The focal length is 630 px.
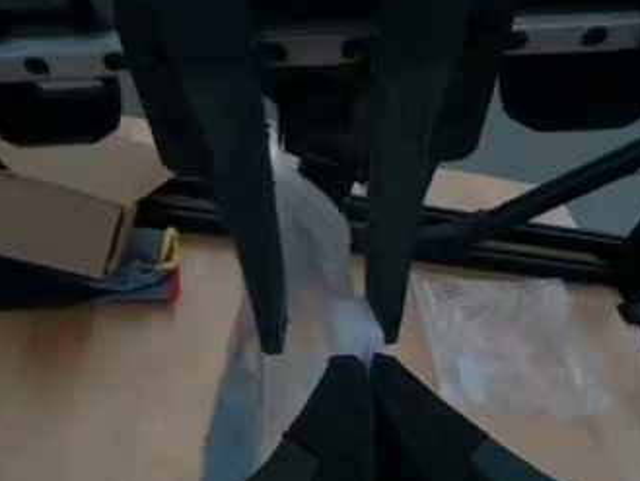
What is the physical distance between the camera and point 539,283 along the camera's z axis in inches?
26.39

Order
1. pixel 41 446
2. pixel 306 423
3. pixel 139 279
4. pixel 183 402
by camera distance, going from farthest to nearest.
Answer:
pixel 139 279
pixel 183 402
pixel 41 446
pixel 306 423

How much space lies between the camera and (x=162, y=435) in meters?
0.427

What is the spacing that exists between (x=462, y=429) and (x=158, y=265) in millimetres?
461

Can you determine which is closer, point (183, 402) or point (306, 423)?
point (306, 423)

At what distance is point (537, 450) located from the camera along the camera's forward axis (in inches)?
19.76

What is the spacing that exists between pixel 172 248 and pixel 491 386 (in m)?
0.298

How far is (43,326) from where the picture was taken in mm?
471

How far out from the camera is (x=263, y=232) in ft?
0.426

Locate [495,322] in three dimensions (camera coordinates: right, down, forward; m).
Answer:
(0.168, 0.079, 0.606)

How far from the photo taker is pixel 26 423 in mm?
408

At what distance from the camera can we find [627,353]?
626mm

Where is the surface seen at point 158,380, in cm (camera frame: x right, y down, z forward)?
(-12.0, 10.4, 46.2)

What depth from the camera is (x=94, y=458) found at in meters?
0.402

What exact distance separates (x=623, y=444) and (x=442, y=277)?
0.221m

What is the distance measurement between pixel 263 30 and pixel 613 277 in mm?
651

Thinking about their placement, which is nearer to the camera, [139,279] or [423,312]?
[139,279]

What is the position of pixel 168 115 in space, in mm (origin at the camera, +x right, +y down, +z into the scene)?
(-37, -30, 152)

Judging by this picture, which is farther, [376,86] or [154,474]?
[154,474]

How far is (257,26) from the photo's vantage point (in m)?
0.162

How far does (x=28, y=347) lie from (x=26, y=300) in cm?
3.9

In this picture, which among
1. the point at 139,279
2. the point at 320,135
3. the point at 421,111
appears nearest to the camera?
the point at 421,111

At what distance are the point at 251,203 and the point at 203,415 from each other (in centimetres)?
35.2
